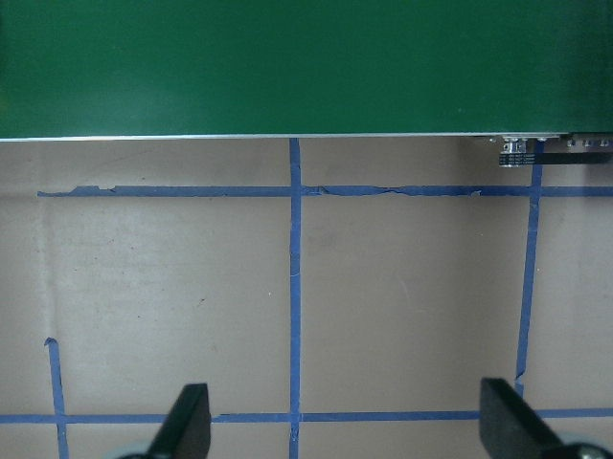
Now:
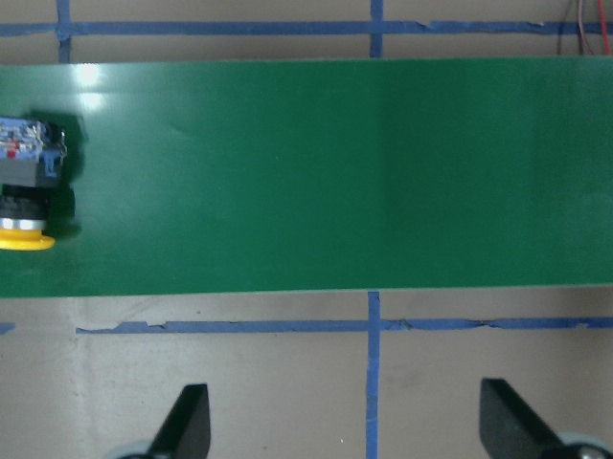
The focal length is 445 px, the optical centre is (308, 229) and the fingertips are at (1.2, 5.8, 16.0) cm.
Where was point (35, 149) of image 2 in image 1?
out of view
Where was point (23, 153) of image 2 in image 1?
out of view
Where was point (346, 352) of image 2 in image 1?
[272, 214]
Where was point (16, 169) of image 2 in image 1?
out of view
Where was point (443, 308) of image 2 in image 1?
[356, 176]
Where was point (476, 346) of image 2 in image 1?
[384, 210]
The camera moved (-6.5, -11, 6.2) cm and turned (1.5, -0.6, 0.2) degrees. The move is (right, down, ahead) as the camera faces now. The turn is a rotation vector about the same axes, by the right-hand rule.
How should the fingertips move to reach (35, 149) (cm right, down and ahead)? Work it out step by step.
In image 1: out of view, so can't triangulate
Depth by eye ≈ 27.5 cm
Right of the camera = (x − centre x) × depth ÷ focal length = (35 − 308) × 27.5 ÷ 445 = -16.9 cm
Down from the camera = (y − centre y) × depth ÷ focal length = (149 − 229) × 27.5 ÷ 445 = -4.9 cm
From the fingertips = (right, down, depth) − fingertips = (-16.9, -4.9, 27.5) − (1.2, 5.8, 16.0) = (-18.1, -10.7, 11.5) cm
Between the fingers? no
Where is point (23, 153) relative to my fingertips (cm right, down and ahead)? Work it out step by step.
In image 1: out of view, so can't triangulate
Depth by eye ≈ 27.3 cm
Right of the camera = (x − centre x) × depth ÷ focal length = (23 − 308) × 27.3 ÷ 445 = -17.5 cm
Down from the camera = (y − centre y) × depth ÷ focal length = (153 − 229) × 27.3 ÷ 445 = -4.7 cm
From the fingertips = (right, down, depth) − fingertips = (-17.5, -4.7, 27.3) − (1.2, 5.8, 16.0) = (-18.7, -10.5, 11.3) cm
Between the fingers? no
